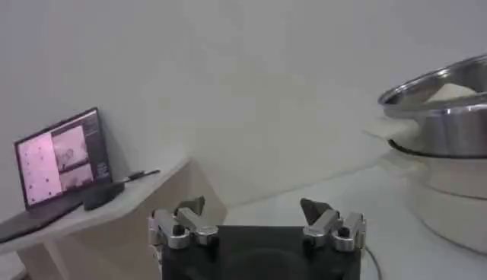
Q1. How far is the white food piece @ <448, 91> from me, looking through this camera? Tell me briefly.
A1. The depth is 16.4 inches.

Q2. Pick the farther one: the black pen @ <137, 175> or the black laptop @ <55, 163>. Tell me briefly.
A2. Probably the black laptop.

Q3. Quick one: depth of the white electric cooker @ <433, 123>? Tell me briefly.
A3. Roughly 11.9 inches.

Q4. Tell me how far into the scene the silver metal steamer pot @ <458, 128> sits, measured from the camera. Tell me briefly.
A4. Around 11.1 inches.

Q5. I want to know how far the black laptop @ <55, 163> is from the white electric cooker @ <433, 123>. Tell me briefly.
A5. About 39.6 inches apart.

